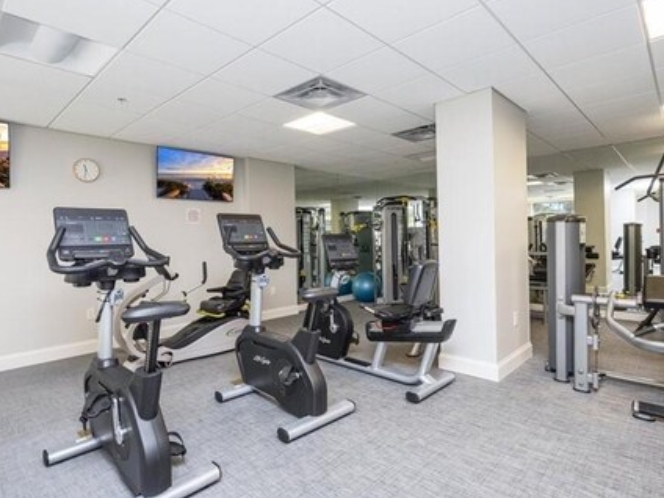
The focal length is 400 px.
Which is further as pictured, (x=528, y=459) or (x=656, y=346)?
(x=656, y=346)

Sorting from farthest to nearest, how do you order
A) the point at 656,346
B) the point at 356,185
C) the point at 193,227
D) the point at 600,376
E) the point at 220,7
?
the point at 356,185 > the point at 193,227 > the point at 600,376 > the point at 656,346 > the point at 220,7

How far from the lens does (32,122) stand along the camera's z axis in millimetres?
4044

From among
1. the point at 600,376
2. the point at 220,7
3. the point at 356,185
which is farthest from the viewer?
the point at 356,185

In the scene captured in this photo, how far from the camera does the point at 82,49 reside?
278 cm

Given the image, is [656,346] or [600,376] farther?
[600,376]

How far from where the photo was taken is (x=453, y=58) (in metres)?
2.88

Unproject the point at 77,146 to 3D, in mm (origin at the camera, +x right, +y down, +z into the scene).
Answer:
(-2950, -1196, 4516)

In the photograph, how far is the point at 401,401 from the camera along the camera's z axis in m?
3.10

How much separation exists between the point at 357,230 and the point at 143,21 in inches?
279

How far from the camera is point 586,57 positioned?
2.90m

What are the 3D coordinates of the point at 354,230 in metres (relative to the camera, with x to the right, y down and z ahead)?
(0.52, -0.44, 9.22)

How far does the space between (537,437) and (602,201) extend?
7.37 m

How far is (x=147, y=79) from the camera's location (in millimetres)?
3086

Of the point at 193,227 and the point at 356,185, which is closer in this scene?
the point at 193,227

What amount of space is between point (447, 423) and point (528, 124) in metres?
3.62

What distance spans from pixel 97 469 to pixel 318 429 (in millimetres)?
1303

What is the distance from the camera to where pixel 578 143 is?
224 inches

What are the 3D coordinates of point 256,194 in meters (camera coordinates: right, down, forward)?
(-1.17, -0.84, 6.09)

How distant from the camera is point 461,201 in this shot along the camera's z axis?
3.70 meters

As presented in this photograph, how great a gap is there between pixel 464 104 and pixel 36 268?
4.73m

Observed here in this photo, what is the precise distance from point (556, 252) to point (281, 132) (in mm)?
3156

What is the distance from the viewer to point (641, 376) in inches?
143
